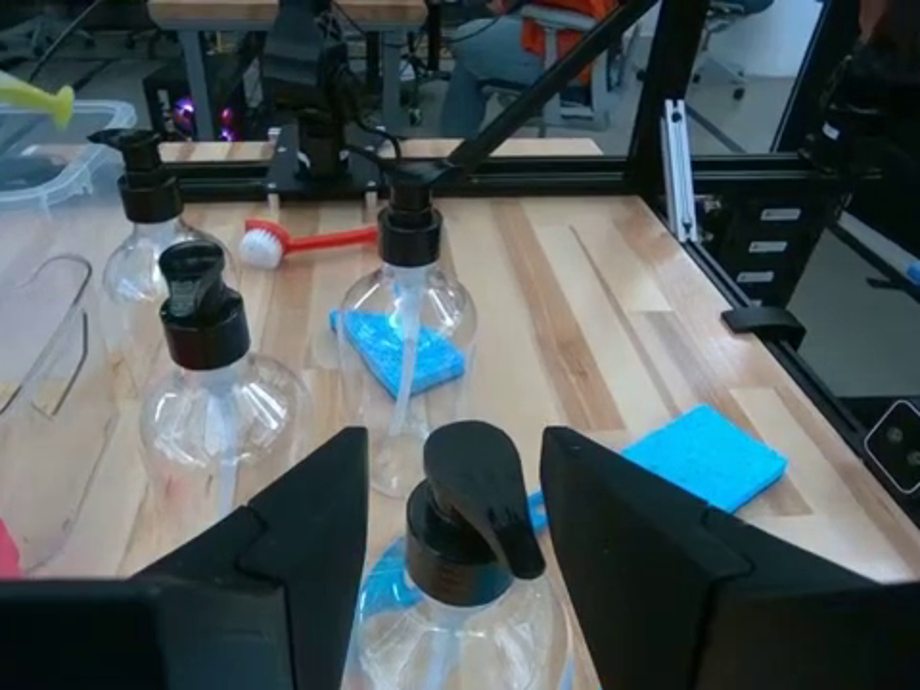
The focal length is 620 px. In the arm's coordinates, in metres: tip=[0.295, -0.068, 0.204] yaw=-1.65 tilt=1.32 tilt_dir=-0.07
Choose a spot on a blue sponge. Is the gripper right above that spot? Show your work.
Blue sponge: at (698, 451)
Going straight down, the gripper lands at: (458, 519)
Gap right in the image ≈ 0.163 m
Gap up in the image ≈ 0.198 m
Image right, in the arm's axes = (cos(yaw), sin(yaw)) = (cos(-1.65), sin(-1.65)) = (-0.079, -0.997)
Image up, in the arm's axes = (-sin(yaw), cos(yaw)) = (0.997, -0.079)
Move = gap right · image right + gap up · image up = 0.163 · (-0.079, -0.997) + 0.198 · (0.997, -0.079) = (0.185, -0.178) m
Goal = tip + move = (0.295, -0.068) + (0.185, -0.178) = (0.480, -0.246) m
Length of the move = √(0.185² + (-0.178)²) = 0.257 m
Lined up (within 0.02 m)? 0.257 ≥ 0.02, so no
